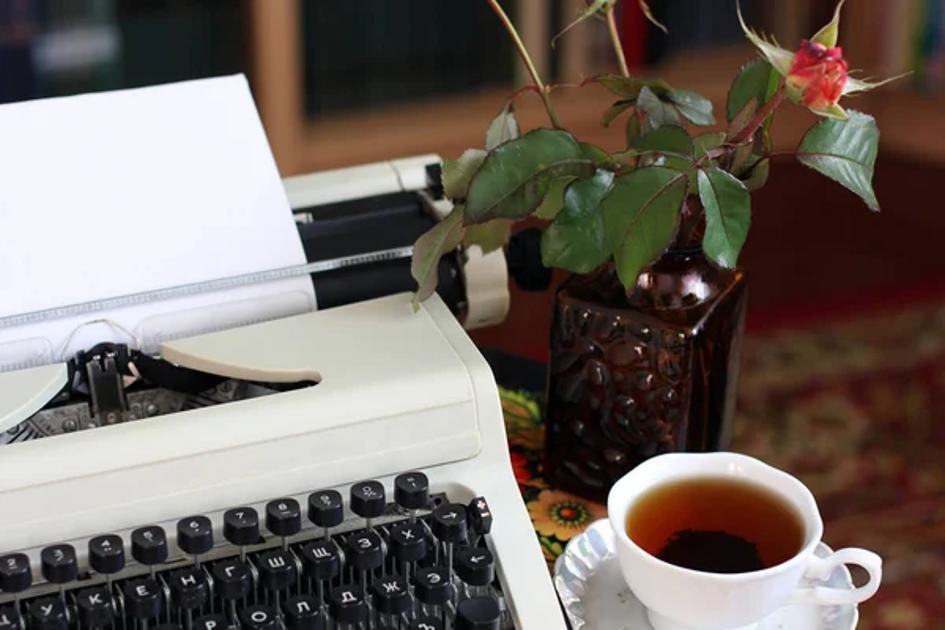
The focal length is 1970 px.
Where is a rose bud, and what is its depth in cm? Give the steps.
Location: (818, 74)
Opposite edges: (813, 41), (824, 109)
Span in the image = sqrt((824 - 813)**2 + (109 - 41)**2) = 69 px
Real span ~ 2.7 cm
Distance = focal length * real span / span in the image = 1970 * 2.7 / 69 = 77.1 cm
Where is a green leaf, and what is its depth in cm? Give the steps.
Location: (523, 174)
Opposite edges: (466, 208), (578, 142)
Span in the image = sqrt((578 - 466)**2 + (208 - 142)**2) = 130 px
Real span ~ 5.7 cm
Distance = focal length * real span / span in the image = 1970 * 5.7 / 130 = 86.4 cm
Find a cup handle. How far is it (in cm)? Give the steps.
Location: (829, 567)
Opposite edges: (788, 600), (881, 564)
Span in the image = sqrt((881 - 788)**2 + (600 - 564)**2) = 100 px
Real span ~ 4.3 cm
Distance = focal length * real span / span in the image = 1970 * 4.3 / 100 = 84.7 cm
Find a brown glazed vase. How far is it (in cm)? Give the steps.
Location: (640, 366)
Opposite edges: (561, 489), (700, 208)
Span in the image = sqrt((700 - 561)**2 + (489 - 208)**2) = 313 px
Real span ~ 14.9 cm
Distance = focal length * real span / span in the image = 1970 * 14.9 / 313 = 93.8 cm
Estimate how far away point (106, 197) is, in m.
0.945
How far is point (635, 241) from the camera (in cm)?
85.0
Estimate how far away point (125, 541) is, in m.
0.836
